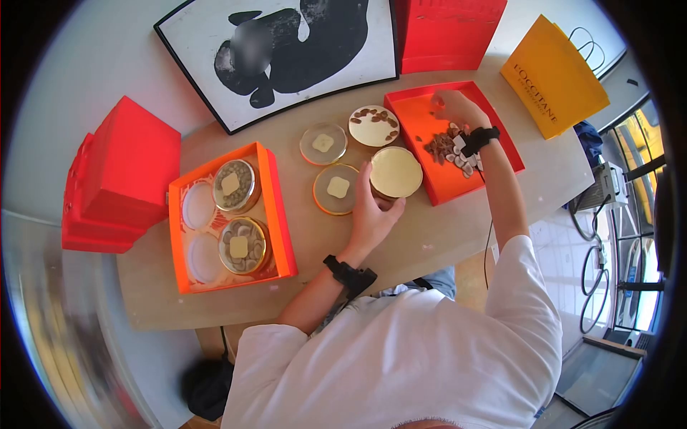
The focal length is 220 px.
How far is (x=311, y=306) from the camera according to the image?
0.384 metres

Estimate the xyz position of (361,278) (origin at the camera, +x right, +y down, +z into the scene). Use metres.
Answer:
(0.046, 0.110, 0.410)

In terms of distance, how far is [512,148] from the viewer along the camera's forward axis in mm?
405

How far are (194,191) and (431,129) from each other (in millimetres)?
608

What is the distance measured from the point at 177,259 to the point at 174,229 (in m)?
0.071

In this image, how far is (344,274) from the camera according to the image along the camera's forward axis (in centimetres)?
39.6

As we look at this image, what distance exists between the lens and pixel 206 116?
1.799 ft

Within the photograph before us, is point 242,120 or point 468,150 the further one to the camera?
point 242,120

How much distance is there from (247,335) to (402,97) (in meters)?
0.623

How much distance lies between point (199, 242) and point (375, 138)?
464mm

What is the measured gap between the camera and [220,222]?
1.440ft

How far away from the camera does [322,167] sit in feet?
1.608

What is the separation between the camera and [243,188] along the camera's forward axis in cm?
41.6

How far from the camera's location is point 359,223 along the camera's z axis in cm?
40.6

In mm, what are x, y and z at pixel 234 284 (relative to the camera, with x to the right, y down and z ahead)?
(-221, 136, 421)

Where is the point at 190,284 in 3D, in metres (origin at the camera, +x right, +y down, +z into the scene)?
(-0.352, 0.152, 0.426)

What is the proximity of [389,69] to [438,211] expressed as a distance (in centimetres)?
38.3

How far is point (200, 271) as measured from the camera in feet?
1.420

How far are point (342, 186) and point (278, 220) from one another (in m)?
0.147
